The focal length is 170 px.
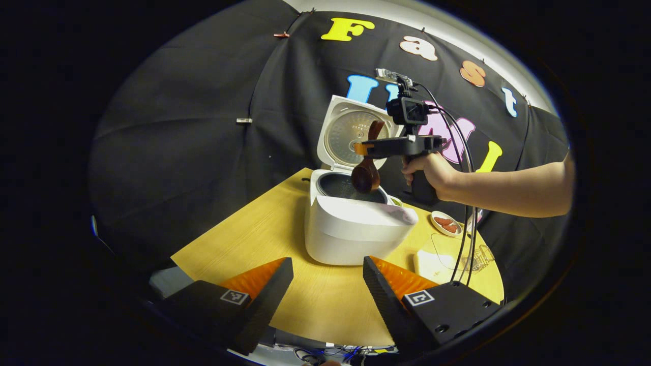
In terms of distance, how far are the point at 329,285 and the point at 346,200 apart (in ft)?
0.736

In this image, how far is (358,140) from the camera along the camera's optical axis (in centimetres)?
48.5

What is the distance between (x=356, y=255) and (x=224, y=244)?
31.4cm

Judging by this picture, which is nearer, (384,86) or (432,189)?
(432,189)

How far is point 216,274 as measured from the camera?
23.4 cm

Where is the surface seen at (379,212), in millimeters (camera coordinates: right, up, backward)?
(99, -55, -287)

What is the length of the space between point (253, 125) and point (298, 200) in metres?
0.595

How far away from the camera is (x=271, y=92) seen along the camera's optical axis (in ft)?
2.440

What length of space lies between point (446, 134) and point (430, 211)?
0.518 metres

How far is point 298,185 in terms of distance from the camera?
27.49 inches

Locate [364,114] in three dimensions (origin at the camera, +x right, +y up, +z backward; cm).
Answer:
(11.2, 23.8, -42.3)

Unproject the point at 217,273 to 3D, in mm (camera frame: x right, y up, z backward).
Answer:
(-228, -210, -237)

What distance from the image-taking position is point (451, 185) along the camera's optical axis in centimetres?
19.7

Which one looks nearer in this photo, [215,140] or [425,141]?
[425,141]

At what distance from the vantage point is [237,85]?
1.880 feet

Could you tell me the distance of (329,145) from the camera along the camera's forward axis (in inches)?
19.22

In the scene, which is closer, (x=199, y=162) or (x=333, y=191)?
(x=333, y=191)

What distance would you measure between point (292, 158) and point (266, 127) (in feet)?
0.854

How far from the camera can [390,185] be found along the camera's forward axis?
85.9 cm

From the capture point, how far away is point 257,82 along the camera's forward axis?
66.9 cm

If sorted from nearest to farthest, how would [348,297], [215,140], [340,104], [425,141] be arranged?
[425,141], [348,297], [340,104], [215,140]

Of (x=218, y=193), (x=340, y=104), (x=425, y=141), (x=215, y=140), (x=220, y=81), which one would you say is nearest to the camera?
(x=425, y=141)

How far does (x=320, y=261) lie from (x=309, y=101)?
837 millimetres
